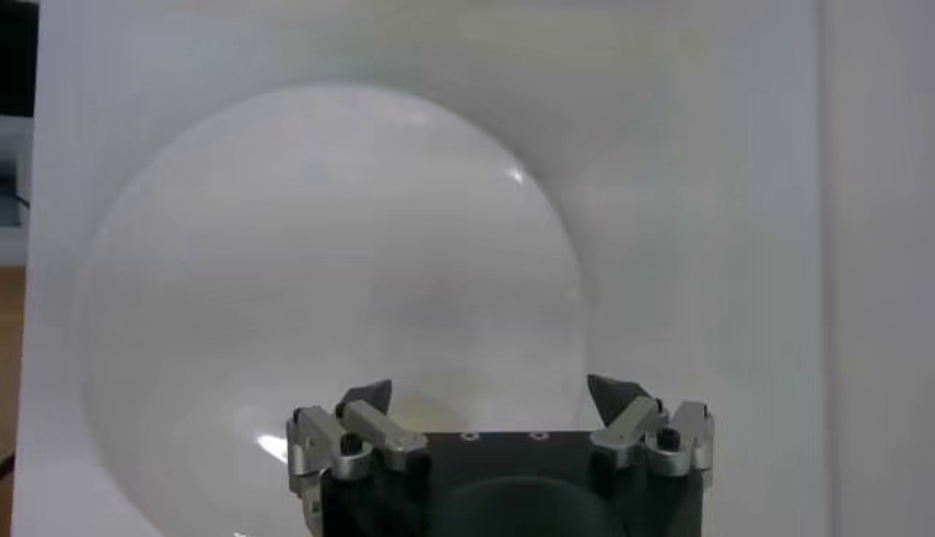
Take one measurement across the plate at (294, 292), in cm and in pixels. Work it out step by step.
True size ≈ 31.0 cm
Edge pixels: (86, 391), (553, 208)
Apparent size = √((553 − 86)² + (391 − 208)²) = 502 px
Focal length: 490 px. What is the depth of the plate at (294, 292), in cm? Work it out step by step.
Depth = focal length × true size ÷ apparent size = 490 × 31.0 ÷ 502 = 30.3 cm
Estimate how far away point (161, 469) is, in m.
0.29
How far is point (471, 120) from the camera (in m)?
0.35
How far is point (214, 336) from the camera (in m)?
0.30
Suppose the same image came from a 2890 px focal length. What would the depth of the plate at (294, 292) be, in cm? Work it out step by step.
Depth = focal length × true size ÷ apparent size = 2890 × 31.0 ÷ 502 = 178.5 cm
